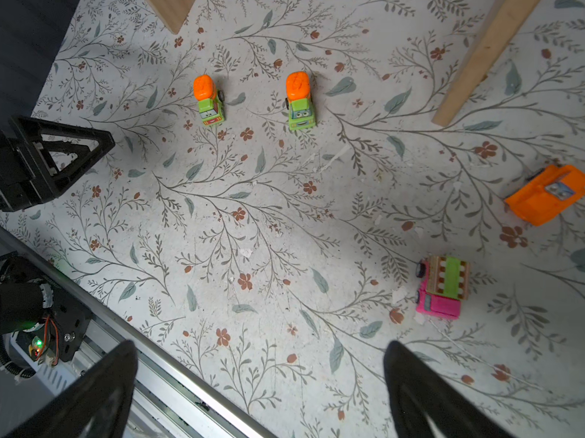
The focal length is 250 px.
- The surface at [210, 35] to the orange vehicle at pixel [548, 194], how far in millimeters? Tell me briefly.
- 410 mm or so.
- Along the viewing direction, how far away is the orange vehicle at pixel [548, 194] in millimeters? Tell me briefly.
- Maybe 217 mm.
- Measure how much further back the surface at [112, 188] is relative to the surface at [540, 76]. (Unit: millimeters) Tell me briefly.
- Around 89 mm, I think.
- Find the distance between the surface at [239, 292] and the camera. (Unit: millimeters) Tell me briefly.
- 281 mm or so.
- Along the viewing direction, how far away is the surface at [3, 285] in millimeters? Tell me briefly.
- I'd say 285 mm.
